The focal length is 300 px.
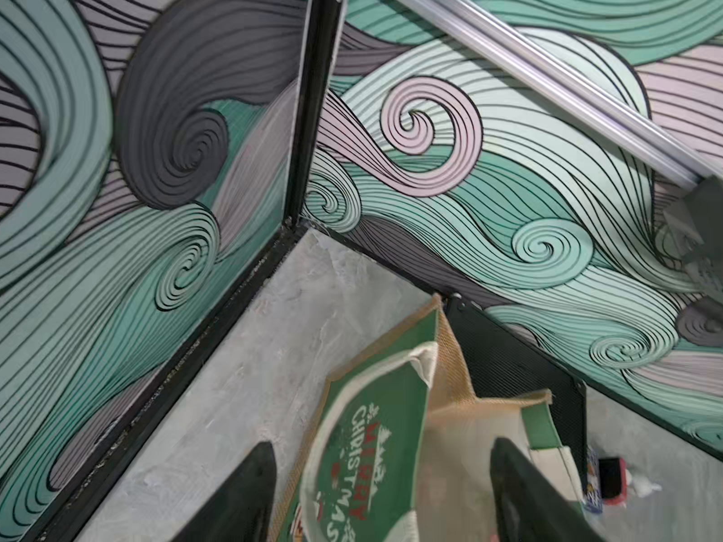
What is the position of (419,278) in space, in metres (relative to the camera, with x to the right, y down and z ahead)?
(0.128, 0.016, 0.654)

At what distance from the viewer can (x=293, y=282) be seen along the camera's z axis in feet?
1.755

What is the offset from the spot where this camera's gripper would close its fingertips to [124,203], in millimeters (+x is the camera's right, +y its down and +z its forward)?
(-201, -104, 172)

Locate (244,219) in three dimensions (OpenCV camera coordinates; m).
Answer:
(-0.179, -0.074, 0.485)

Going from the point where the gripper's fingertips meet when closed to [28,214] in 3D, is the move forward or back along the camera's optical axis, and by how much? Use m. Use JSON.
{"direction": "forward", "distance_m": 0.108}

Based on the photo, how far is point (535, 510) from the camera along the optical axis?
2.54 inches

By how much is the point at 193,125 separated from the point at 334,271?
12.71 inches

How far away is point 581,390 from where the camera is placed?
0.521 meters

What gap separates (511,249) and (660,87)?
27.1 cm

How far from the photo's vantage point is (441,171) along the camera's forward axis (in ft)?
1.595

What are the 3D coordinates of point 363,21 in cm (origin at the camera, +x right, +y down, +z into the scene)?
(0.4, -29.7, 39.4)

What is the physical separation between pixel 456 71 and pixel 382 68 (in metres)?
0.101

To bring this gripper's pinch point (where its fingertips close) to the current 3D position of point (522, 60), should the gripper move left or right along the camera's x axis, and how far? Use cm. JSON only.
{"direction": "right", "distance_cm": 17.8}

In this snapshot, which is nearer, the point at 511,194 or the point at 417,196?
the point at 511,194

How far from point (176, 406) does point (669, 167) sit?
0.657m

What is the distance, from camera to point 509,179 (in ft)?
1.492

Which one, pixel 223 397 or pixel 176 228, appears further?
pixel 223 397

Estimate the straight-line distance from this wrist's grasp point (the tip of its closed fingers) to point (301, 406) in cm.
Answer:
37.5

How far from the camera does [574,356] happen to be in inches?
25.06

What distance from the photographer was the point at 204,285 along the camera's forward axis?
0.466 m

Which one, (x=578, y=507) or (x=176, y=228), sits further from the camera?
(x=176, y=228)

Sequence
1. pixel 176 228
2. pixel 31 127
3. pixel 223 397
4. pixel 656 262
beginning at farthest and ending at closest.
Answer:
pixel 656 262 > pixel 223 397 > pixel 176 228 > pixel 31 127

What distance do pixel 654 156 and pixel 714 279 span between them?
14.4 cm

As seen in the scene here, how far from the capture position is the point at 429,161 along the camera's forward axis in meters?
0.483

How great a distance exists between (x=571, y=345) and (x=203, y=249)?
2.340ft

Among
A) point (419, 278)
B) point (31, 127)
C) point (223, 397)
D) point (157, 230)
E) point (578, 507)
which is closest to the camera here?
point (31, 127)

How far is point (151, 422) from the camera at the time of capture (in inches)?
15.33
